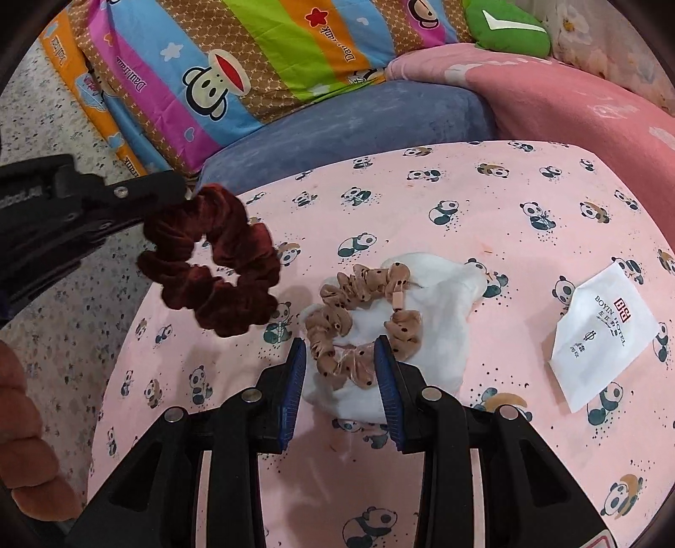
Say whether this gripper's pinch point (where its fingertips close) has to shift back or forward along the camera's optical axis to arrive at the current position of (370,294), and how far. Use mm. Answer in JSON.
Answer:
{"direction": "forward", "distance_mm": 23}

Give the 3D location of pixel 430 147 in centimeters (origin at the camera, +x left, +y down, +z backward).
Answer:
(-11.3, -17.0, -28.0)

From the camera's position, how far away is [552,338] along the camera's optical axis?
0.370 ft

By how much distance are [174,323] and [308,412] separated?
0.196m

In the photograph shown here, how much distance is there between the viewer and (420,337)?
0.428 feet

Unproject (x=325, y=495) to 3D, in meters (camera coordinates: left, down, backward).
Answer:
(0.008, 0.114, -0.107)

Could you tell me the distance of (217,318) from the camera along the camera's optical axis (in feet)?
0.362

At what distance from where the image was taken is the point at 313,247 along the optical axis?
0.756ft

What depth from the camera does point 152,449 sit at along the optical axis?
49 mm

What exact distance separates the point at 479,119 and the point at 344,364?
0.616 meters

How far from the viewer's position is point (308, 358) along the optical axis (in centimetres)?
15.1

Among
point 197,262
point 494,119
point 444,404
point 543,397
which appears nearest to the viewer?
point 444,404

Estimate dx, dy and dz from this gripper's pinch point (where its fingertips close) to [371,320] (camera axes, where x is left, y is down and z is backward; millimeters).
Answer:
(-18, -16, -19)

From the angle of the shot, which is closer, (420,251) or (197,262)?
(420,251)

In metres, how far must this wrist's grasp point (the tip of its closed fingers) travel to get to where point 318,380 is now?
0.024

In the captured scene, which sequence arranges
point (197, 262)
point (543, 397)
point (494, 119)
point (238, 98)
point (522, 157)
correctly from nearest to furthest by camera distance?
point (543, 397) → point (522, 157) → point (197, 262) → point (494, 119) → point (238, 98)

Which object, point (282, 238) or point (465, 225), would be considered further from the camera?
point (282, 238)

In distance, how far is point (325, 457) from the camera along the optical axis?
0.398 feet

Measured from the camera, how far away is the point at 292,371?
0.095 m

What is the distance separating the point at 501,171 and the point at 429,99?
37.9cm

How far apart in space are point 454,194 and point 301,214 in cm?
15.7

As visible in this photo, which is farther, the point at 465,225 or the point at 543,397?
the point at 465,225

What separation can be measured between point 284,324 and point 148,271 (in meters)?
0.110

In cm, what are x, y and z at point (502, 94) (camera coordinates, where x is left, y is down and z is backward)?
(-33.3, -38.7, -34.9)

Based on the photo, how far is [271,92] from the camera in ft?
1.941

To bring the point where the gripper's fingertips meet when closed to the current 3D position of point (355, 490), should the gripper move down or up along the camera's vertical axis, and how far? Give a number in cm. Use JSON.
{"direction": "down", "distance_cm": 7.1}

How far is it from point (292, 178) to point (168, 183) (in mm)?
273
